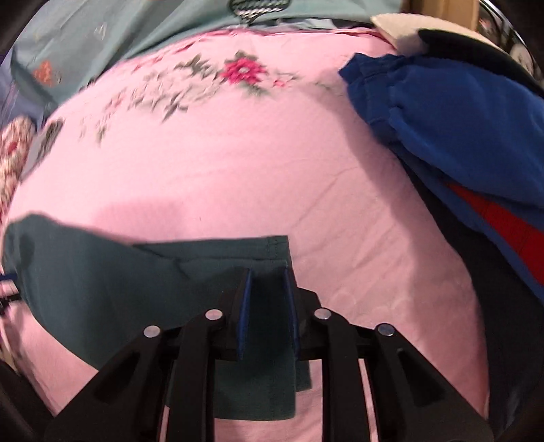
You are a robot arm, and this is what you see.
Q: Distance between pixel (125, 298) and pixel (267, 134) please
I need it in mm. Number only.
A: 206
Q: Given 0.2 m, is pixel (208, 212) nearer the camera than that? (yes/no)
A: Yes.
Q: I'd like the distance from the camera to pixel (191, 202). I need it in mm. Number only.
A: 174
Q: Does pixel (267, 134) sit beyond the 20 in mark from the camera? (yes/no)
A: No.
